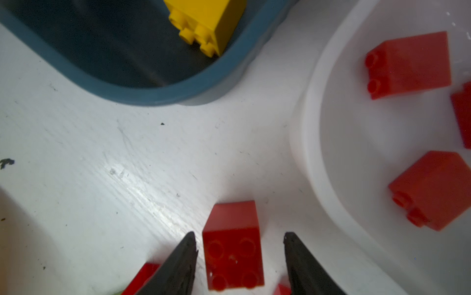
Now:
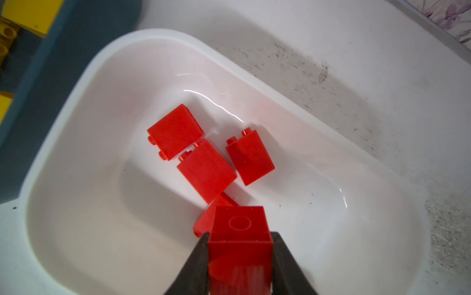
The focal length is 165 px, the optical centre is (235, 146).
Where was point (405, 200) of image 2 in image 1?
out of view
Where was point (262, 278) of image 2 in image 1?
moved
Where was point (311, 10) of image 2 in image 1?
out of view
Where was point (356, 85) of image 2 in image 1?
out of view
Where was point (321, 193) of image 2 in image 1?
out of view
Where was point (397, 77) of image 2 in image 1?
out of view
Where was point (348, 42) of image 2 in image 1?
out of view
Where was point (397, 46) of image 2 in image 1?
out of view
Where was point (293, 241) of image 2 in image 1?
out of view
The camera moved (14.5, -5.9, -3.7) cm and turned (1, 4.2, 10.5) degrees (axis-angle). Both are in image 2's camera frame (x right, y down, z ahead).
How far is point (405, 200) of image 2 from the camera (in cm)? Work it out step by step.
Same point in image 1: out of view, so can't triangulate
Depth by eye ≈ 11.8 cm
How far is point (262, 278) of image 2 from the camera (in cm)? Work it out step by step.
Same point in image 1: it moved, so can't triangulate
Depth by eye ≈ 7.5 cm
